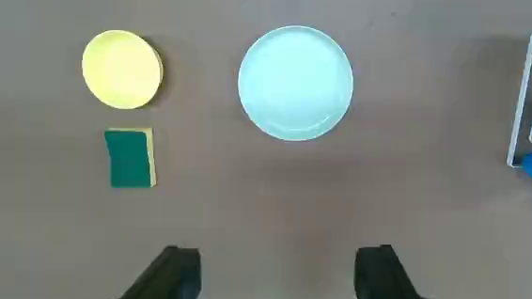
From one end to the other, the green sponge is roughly 0.11 metres.
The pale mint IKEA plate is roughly 0.18 metres across.
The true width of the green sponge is 0.08 metres.
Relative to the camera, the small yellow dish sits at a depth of 0.59 metres.
